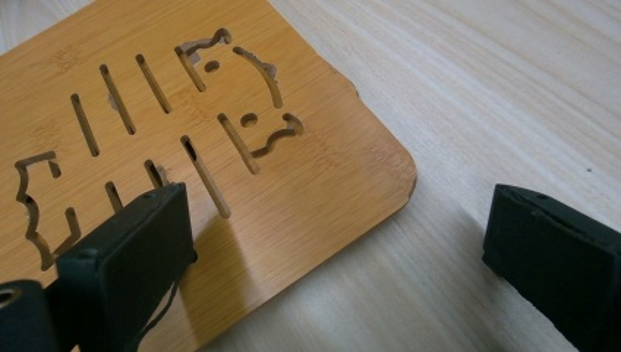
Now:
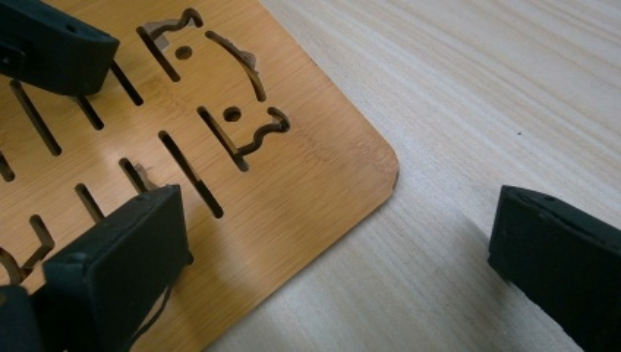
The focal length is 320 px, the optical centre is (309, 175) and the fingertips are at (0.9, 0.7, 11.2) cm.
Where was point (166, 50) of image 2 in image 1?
[197, 65]
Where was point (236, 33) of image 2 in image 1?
[260, 47]
